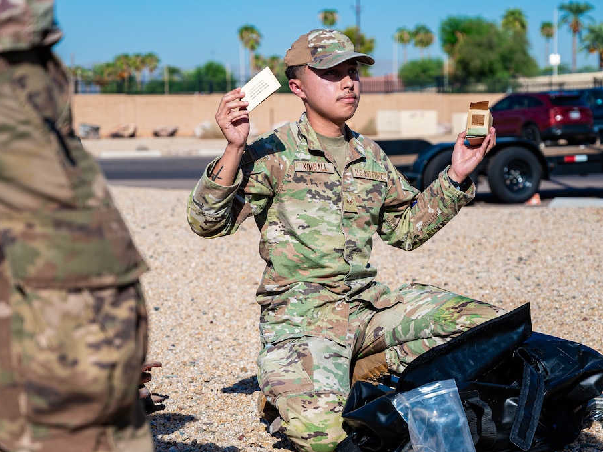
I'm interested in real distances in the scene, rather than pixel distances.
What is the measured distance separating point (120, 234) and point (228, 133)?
147 cm

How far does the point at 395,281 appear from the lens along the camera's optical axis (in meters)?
6.43

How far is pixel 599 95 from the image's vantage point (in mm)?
21665

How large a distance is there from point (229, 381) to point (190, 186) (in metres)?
10.2

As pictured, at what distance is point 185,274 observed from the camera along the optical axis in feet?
22.4

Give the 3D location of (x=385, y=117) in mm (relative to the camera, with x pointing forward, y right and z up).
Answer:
(32808, 3559, 4608)

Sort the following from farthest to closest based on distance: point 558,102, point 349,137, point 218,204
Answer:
point 558,102
point 349,137
point 218,204

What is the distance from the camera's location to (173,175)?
17.1 meters

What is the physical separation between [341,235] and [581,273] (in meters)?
3.60

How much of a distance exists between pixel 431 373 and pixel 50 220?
1902 millimetres

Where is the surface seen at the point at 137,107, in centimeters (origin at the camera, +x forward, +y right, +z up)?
(3486, -734, 534)

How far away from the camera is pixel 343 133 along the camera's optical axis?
3769 mm

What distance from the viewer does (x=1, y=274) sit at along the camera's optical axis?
5.22ft

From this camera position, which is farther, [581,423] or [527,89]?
[527,89]

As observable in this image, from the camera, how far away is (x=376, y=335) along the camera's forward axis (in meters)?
3.58

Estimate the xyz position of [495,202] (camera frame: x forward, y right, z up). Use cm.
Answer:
(1118, 283, 34)

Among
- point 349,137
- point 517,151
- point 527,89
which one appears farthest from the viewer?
point 527,89

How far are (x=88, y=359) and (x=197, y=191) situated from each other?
165cm

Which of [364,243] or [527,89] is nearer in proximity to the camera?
[364,243]

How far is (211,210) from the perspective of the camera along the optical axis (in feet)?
10.4

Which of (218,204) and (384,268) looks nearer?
(218,204)

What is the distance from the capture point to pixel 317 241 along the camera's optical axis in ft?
11.4

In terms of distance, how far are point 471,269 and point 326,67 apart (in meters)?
3.73
